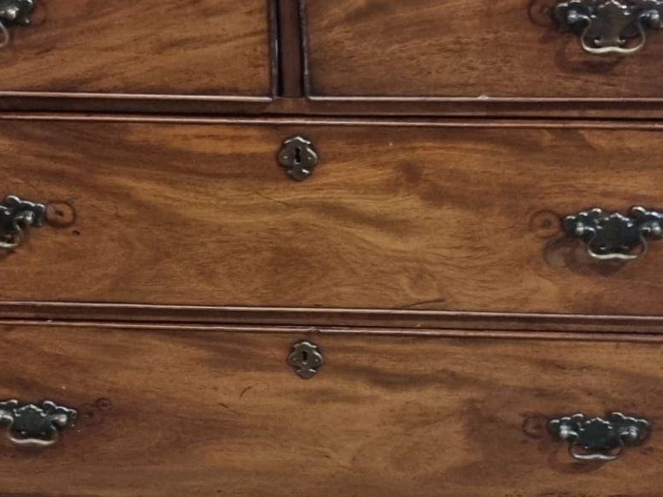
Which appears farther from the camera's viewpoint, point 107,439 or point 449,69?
point 107,439

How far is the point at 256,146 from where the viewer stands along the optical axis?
1.25 m

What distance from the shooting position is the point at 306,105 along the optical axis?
4.03 feet

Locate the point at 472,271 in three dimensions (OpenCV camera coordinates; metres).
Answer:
(0.13, 0.02, 1.30)

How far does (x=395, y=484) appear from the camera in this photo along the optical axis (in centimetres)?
144

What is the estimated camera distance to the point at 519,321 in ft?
4.35

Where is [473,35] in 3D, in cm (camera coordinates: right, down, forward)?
(12, -18, 118)

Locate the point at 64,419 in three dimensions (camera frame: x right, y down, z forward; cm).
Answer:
(-27, 18, 143)

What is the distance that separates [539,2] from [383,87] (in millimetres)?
155

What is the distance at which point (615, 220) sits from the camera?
1.26 m

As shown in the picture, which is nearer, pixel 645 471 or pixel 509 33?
pixel 509 33

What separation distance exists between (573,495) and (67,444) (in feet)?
1.74

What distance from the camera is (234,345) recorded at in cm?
138

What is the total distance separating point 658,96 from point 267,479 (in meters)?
0.57

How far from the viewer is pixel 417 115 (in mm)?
1228

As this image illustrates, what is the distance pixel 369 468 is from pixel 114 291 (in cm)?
32

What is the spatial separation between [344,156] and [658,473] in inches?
18.5

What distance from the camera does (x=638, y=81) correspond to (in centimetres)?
119

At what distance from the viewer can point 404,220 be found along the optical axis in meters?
1.28

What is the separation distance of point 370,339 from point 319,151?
0.21 meters
